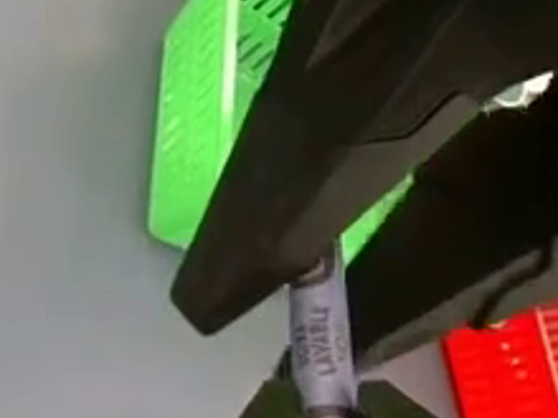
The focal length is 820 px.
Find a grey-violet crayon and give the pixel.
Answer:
(318, 381)

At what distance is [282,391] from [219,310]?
1.04 inches

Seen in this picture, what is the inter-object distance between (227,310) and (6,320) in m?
0.140

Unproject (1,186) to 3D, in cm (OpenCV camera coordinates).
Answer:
(-8.7, -0.7, 25.7)

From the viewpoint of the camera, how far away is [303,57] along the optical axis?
0.430ft

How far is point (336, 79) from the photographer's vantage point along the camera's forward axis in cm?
12.6

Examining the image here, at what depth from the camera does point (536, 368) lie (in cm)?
35.7

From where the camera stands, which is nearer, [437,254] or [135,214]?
[437,254]

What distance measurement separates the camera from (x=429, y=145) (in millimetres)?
121

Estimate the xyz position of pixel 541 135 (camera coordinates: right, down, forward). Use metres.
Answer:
(0.050, -0.014, 0.162)

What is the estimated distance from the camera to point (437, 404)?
0.381m

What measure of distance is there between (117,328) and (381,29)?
17.2 centimetres

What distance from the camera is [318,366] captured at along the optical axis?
0.377 ft

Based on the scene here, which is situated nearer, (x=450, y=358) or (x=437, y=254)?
(x=437, y=254)

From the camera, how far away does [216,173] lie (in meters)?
0.257

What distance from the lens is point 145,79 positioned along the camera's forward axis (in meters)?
0.316

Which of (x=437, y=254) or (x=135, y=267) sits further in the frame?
(x=135, y=267)
